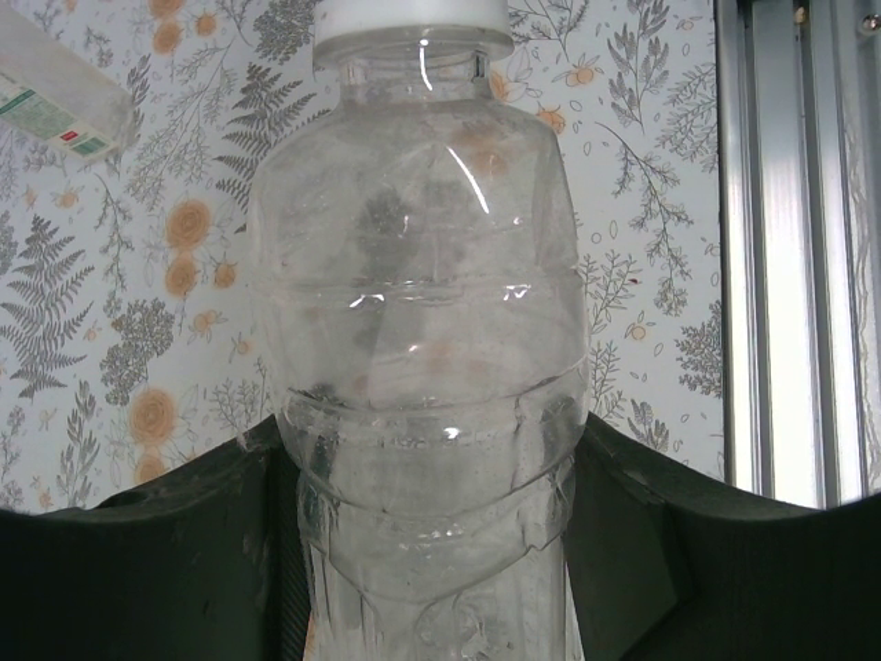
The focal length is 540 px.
* **lateral gap to the bottle at pixel (57, 97) (metres; positive means right):** -0.277
* **fingertips to the bottle at pixel (57, 97) along approach axis (metres):** 0.291
